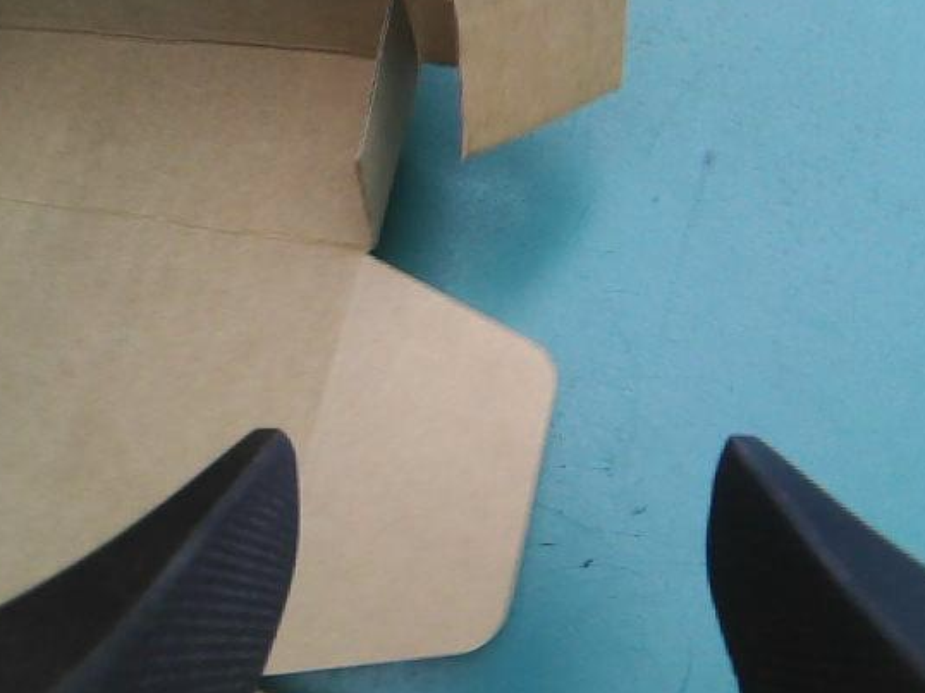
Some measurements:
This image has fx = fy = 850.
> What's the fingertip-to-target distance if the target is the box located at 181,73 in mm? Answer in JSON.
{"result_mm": 407}
